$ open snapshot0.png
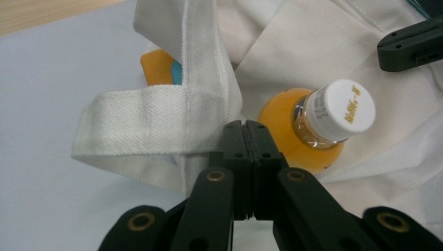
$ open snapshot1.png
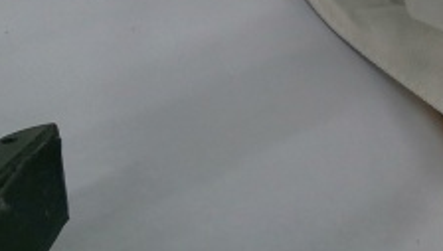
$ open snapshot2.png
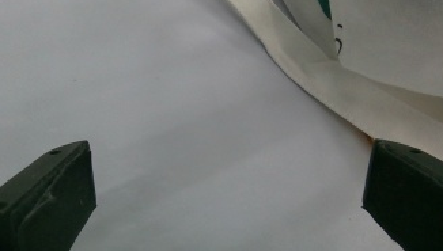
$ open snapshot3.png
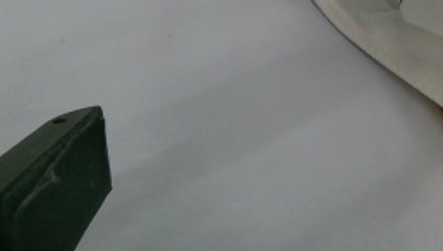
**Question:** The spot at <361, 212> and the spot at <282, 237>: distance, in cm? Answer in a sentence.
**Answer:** As the crow flies, the spot at <361, 212> to the spot at <282, 237> is 3.5 cm.

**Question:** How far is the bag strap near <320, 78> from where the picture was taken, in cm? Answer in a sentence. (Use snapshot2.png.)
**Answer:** The bag strap near <320, 78> has a depth from the camera of 17.7 cm.

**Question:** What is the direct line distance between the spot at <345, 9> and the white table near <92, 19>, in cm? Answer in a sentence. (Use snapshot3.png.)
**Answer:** The real-world distance between the spot at <345, 9> and the white table near <92, 19> is approximately 11.1 cm.

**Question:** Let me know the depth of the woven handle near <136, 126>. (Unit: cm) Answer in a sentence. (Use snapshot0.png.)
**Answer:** The woven handle near <136, 126> lies at roughly 8.2 cm from the camera.

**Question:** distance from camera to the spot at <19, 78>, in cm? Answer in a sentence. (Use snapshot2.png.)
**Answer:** Along the camera's viewing axis, the spot at <19, 78> is 13.3 cm out.

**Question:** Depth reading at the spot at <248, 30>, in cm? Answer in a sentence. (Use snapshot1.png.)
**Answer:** Relative to the camera, the spot at <248, 30> sits at a depth of 16.1 cm.

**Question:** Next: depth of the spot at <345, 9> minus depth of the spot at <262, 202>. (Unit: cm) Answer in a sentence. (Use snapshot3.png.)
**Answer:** The depth gap between the spot at <262, 202> and the farther spot at <345, 9> is 2.2 cm.

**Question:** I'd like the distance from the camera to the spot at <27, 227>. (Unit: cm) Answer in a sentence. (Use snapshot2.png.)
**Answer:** The spot at <27, 227> lies at roughly 5.7 cm from the camera.

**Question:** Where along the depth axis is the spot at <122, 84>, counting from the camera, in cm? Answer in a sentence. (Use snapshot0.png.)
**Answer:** From the lens, the spot at <122, 84> is about 26.2 cm away.

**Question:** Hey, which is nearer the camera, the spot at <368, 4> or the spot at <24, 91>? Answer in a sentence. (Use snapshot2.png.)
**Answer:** Of the two, the spot at <368, 4> and the spot at <24, 91>, the one nearest the camera is the spot at <368, 4>.

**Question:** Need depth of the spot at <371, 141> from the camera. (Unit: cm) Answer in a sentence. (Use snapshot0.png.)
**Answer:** The spot at <371, 141> is at a depth of 19.3 cm.

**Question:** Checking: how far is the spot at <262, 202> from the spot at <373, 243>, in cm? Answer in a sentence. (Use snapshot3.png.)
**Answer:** The distance separating the spot at <262, 202> and the spot at <373, 243> is roughly 4.8 cm.

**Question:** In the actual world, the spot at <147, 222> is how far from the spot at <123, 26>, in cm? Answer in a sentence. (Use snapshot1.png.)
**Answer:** Measured point to point, the spot at <147, 222> and the spot at <123, 26> are 6.7 cm apart.

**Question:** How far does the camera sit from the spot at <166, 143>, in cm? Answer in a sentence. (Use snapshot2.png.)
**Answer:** The range from the camera to the spot at <166, 143> is 14.4 cm.

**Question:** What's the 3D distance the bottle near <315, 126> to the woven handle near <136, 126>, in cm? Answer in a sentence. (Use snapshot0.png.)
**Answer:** The estimated distance from the woven handle near <136, 126> to the bottle near <315, 126> is 9.1 cm.

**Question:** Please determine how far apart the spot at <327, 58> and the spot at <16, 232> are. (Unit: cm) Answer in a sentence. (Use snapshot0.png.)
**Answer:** The 3D distance between the spot at <327, 58> and the spot at <16, 232> comes to 32.0 cm.

